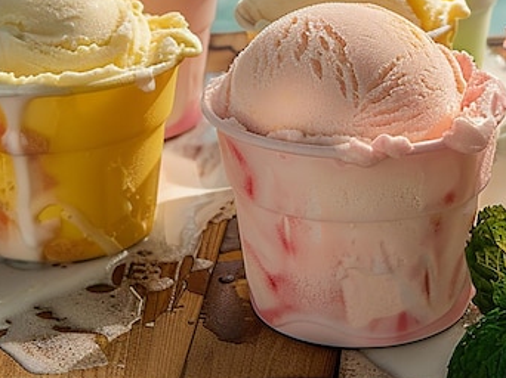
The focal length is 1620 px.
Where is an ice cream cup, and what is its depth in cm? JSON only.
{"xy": [352, 236], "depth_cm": 47.9}
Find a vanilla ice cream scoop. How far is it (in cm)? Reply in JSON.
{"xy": [49, 31], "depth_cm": 53.1}
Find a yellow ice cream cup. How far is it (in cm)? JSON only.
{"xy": [58, 164], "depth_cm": 53.5}
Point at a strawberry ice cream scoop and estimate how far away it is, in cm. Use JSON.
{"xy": [360, 84], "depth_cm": 48.0}
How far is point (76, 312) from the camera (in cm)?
50.9
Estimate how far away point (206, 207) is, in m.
0.583
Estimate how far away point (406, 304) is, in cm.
48.6
